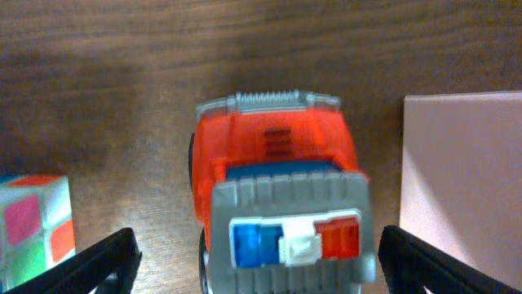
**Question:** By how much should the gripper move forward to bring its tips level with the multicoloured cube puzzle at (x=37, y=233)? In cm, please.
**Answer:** 0.9 centimeters in the pointing direction.

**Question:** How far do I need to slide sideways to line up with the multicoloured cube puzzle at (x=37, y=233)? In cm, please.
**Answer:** Roughly 9.0 centimeters to the left for the multicoloured cube puzzle at (x=37, y=233).

